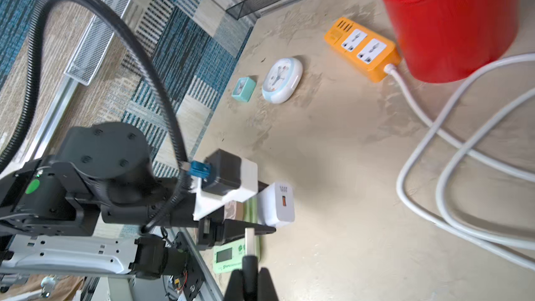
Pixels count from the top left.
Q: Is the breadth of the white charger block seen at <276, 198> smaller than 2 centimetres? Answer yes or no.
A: No
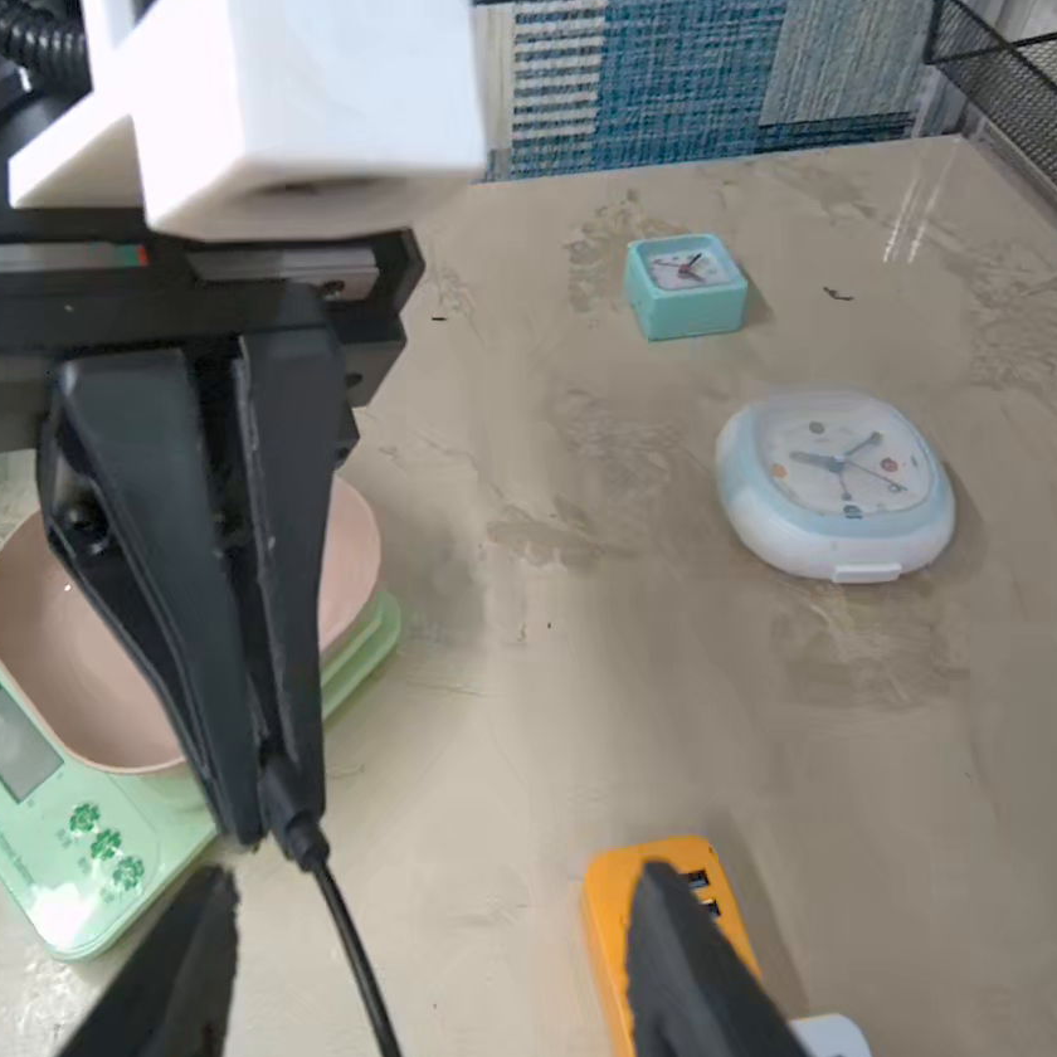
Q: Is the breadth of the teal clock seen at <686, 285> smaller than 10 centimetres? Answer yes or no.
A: Yes
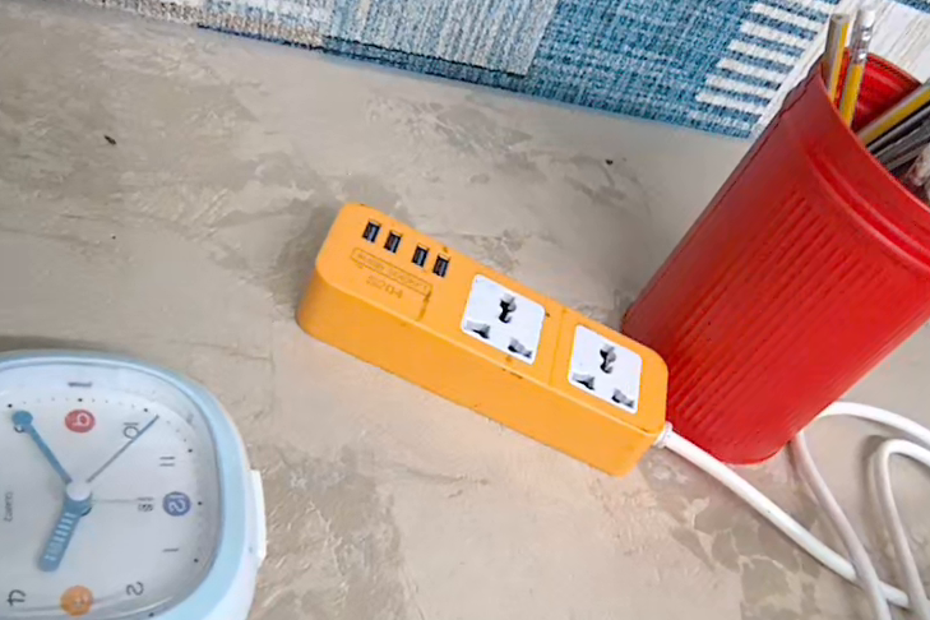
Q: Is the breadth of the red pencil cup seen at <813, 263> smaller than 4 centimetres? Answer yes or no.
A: No
